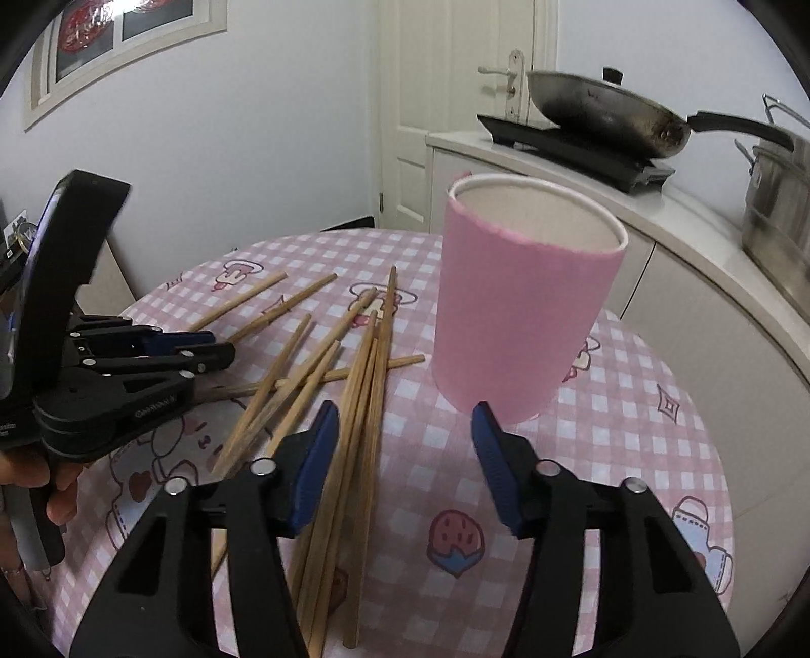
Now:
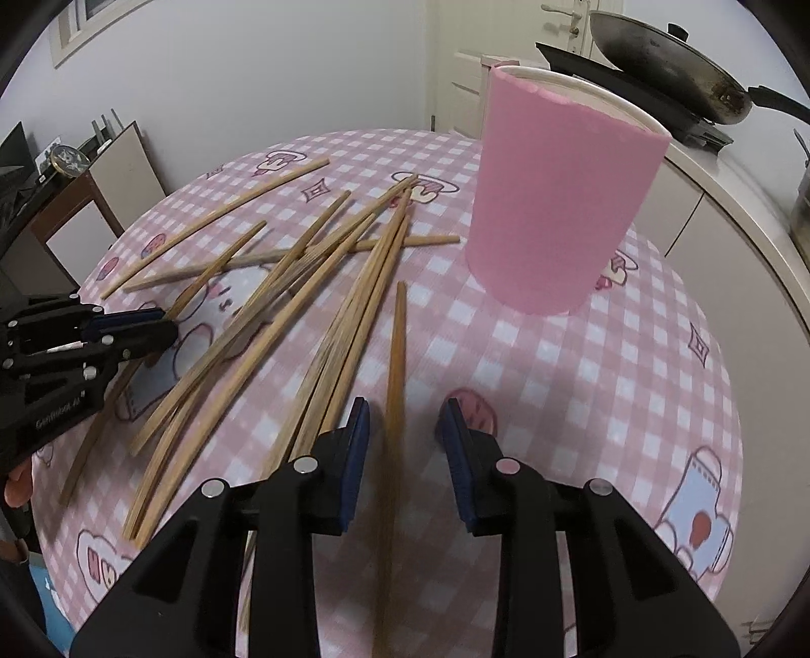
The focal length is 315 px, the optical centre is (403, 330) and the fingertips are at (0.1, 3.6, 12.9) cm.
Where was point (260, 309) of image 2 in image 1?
[242, 451]
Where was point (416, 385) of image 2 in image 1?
[403, 514]
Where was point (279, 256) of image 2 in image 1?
[251, 391]
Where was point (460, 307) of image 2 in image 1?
[434, 432]
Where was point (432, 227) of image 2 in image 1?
[396, 346]
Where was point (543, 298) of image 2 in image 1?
[512, 407]
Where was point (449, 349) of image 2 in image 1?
[429, 475]
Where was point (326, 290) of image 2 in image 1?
[301, 426]
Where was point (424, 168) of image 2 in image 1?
[380, 276]
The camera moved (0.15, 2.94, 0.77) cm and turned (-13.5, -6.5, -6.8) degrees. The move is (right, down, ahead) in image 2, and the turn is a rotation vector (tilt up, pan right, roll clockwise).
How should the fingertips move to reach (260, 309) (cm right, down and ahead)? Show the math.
Same point in image 1: (242, 451)
Lens distortion: too large to triangulate
Depth ≈ 15.1 cm
Right of the camera ≈ -7.4 cm
Down from the camera ≈ -1.1 cm
From the fingertips = (right, down, depth) - fingertips = (-7.4, -1.1, 15.1) - (0.1, 3.6, 12.9) = (-7.5, -4.7, 2.2) cm
Would closing now pinch that exact spot? no
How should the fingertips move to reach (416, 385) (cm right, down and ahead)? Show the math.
Same point in image 1: (403, 514)
Lens distortion: too large to triangulate
Depth ≈ 13.6 cm
Right of the camera = (x - centre x) * depth / focal length = (416 - 403) * 13.6 / 315 = 0.6 cm
Down from the camera = (y - centre y) * depth / focal length = (385 - 330) * 13.6 / 315 = 2.4 cm
From the fingertips = (right, down, depth) - fingertips = (0.6, 2.4, 13.6) - (0.1, 3.6, 12.9) = (0.5, -1.2, 0.7) cm
Would closing now pinch that exact spot? maybe
